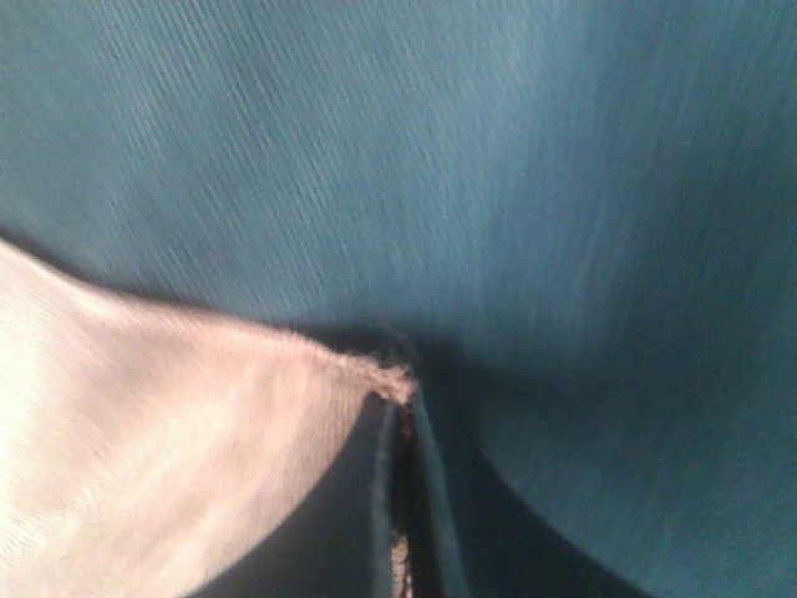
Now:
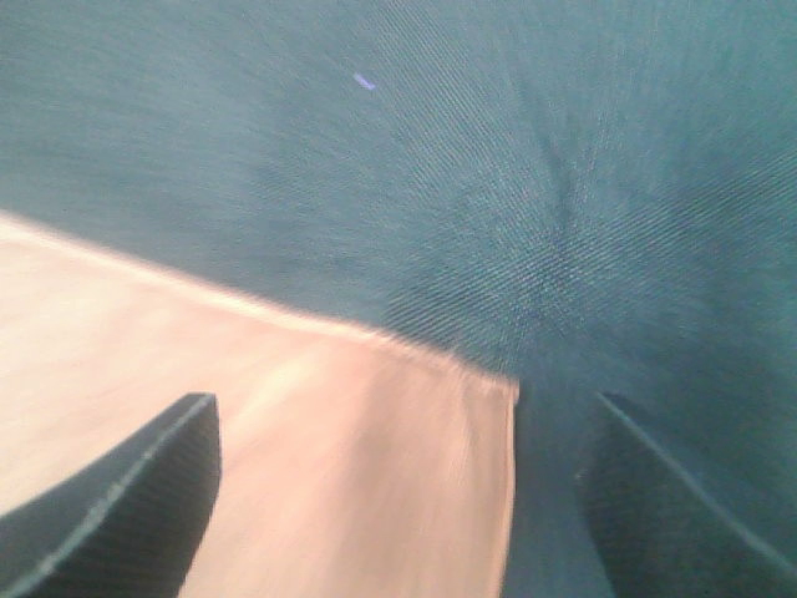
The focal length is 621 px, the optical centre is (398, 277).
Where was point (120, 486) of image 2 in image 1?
on the gripper
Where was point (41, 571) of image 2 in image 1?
on the gripper
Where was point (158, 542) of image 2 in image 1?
on the gripper
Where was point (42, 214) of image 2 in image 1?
out of view
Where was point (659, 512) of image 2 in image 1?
on the gripper
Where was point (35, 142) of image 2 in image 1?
out of view
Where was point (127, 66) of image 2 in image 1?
out of view
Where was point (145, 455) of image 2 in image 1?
on the gripper
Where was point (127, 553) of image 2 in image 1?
on the gripper
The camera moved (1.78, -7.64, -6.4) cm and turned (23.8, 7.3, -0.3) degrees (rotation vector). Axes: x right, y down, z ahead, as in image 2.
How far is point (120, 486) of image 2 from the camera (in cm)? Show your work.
Match in image 1: it moves with the camera, so can't triangulate
Depth ≈ 8.3 cm
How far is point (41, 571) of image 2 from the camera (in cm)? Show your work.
Match in image 1: it moves with the camera, so can't triangulate
Depth ≈ 6.4 cm
